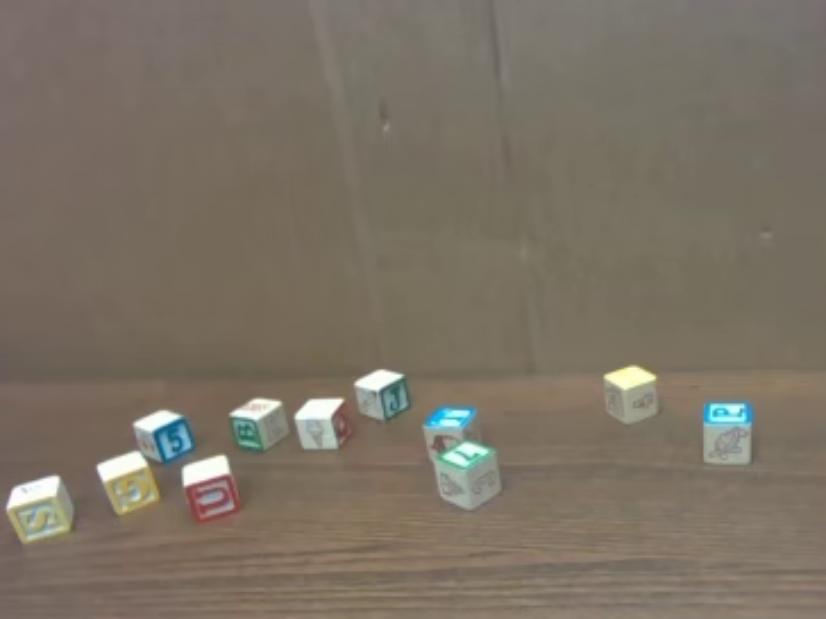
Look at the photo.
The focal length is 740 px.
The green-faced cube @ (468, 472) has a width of 3.9 centimeters.
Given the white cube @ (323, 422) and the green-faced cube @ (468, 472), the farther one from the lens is the white cube.
